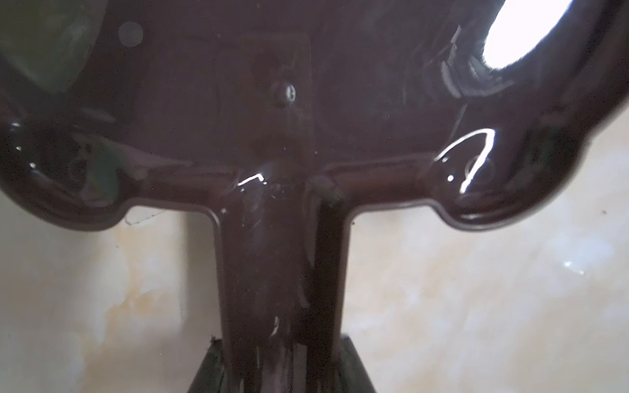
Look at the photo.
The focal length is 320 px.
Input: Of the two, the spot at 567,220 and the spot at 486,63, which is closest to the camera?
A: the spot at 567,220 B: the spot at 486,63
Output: B: the spot at 486,63
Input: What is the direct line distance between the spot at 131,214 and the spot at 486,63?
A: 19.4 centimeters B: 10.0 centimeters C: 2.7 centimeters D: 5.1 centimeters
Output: B: 10.0 centimeters
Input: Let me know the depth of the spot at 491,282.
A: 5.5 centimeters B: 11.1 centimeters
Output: B: 11.1 centimeters
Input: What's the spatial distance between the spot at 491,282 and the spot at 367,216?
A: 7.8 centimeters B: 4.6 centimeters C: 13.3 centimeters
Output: B: 4.6 centimeters
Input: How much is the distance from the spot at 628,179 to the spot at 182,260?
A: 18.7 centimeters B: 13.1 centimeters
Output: B: 13.1 centimeters
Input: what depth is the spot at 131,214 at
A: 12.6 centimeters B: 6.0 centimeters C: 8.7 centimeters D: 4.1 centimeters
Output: C: 8.7 centimeters
